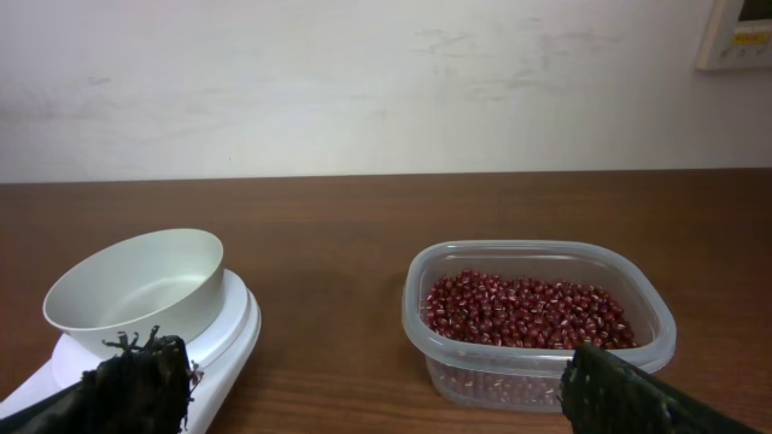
<question>which way would the bowl at pixel column 146, row 283 have to go, left or right, to be in the middle of the frame horizontally? Format: JSON</question>
<answer>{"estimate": "right"}</answer>
<question>With the gripper camera fixed, should the scale at pixel column 221, row 347 be shifted right or left to centre it horizontally? Format: JSON</question>
<answer>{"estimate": "right"}</answer>
<question>Would the fingertips stop short of the scale at pixel column 221, row 347 with the gripper advancing 7 centimeters? Format: JSON</question>
<answer>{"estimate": true}</answer>
